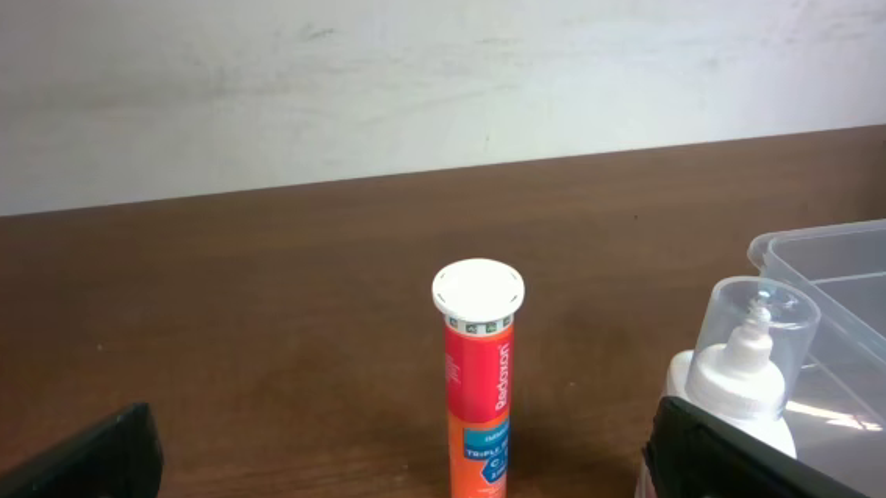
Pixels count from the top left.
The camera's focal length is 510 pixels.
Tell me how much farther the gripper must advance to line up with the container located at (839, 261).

0.166 m

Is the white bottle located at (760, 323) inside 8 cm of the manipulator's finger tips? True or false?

False

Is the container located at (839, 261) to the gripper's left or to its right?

Right

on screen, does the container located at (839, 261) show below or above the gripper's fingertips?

Above

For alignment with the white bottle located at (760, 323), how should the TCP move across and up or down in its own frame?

0.127 m to the right; 0.032 m down

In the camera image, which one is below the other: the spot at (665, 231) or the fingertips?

The fingertips

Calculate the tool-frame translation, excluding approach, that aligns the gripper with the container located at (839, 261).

0.228 m to the right; 0.051 m down

